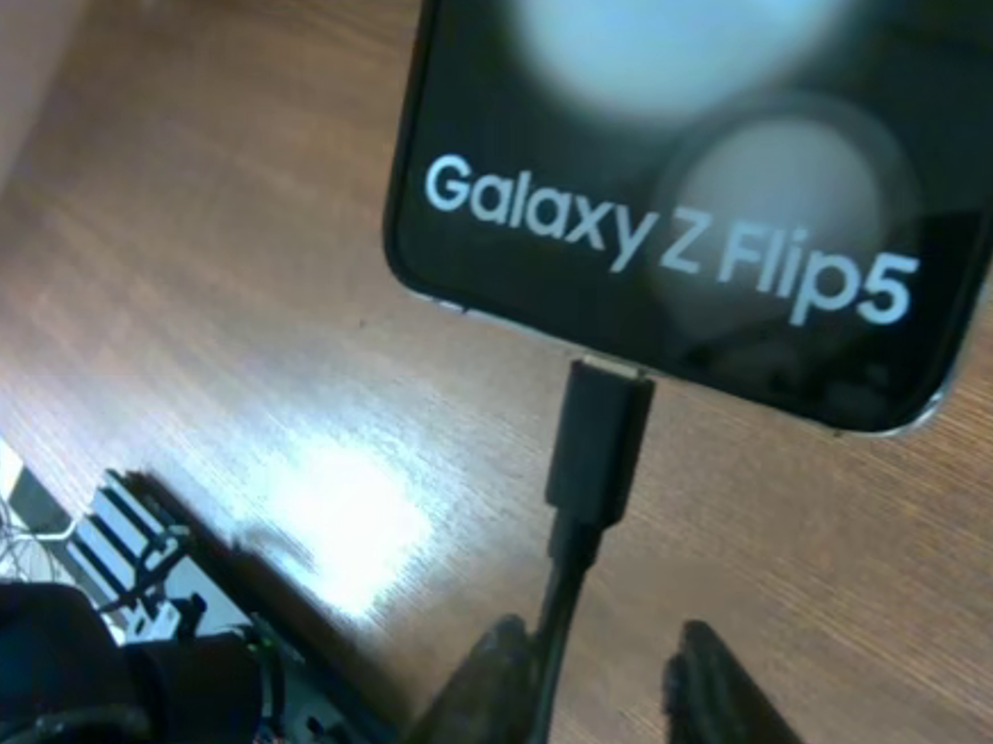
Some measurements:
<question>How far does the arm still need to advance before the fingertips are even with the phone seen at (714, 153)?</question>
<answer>1.2 cm.</answer>
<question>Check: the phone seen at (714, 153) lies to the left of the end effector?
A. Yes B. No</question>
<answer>B</answer>
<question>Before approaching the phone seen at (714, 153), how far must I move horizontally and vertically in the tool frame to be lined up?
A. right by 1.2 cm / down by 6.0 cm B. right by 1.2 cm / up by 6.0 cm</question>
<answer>B</answer>
